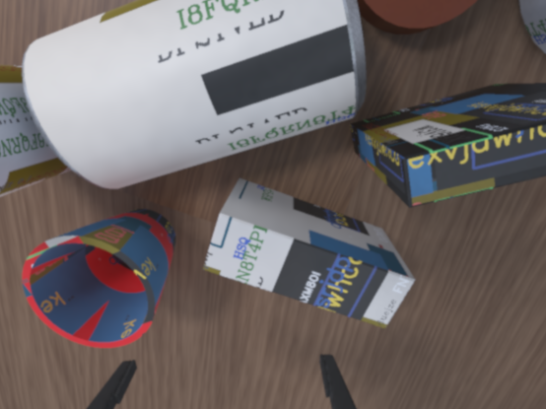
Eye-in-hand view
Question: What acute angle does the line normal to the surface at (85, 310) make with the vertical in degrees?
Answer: 81

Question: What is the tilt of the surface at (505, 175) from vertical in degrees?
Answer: 90

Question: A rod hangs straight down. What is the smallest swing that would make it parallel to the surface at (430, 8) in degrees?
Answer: 90

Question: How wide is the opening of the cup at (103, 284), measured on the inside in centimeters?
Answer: 5

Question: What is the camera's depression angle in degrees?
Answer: 71

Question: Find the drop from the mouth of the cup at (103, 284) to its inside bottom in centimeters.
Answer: 6

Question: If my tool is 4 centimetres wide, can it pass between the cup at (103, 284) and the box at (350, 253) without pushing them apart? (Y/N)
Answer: N

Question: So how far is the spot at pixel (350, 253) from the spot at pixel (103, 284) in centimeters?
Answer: 14

